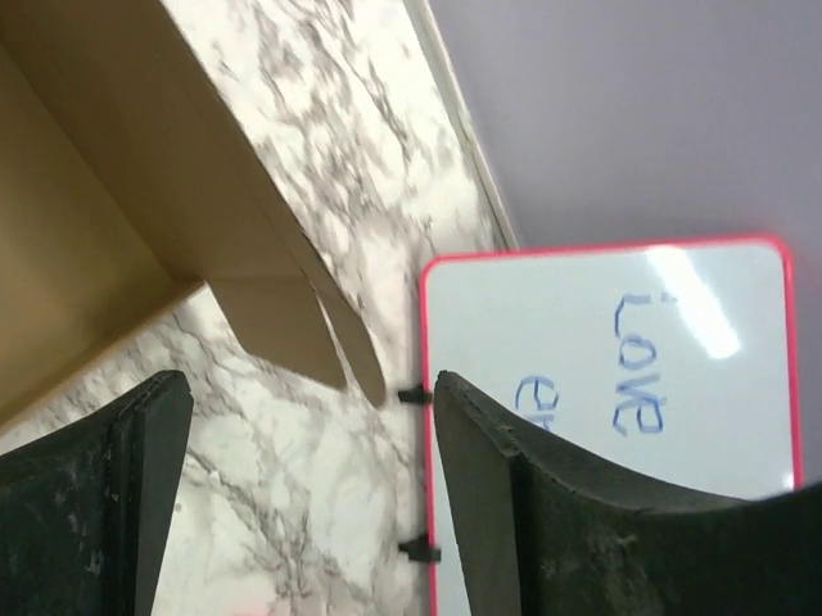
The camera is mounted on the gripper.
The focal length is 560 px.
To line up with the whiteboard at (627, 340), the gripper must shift right.
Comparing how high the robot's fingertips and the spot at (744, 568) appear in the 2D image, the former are higher.
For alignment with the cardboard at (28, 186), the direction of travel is left.
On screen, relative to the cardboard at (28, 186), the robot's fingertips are lower.
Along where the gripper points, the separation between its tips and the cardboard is 231 mm.
